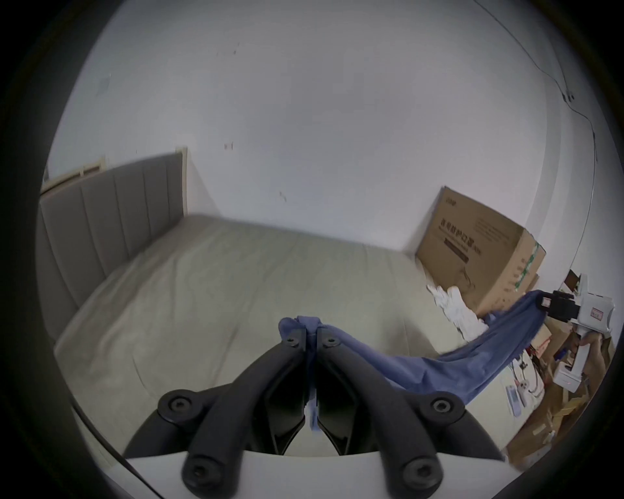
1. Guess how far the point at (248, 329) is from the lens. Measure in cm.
43.0
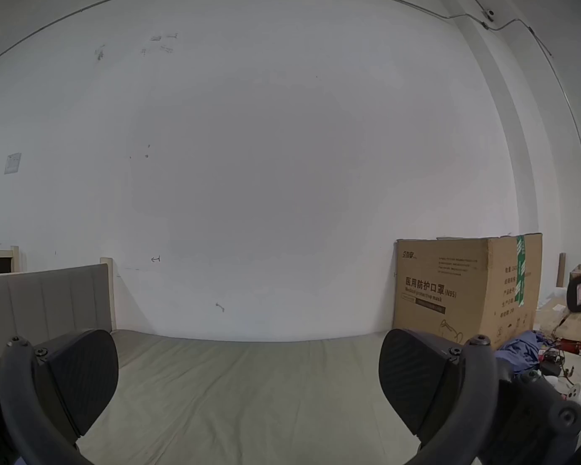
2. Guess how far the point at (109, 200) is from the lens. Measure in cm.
100.4
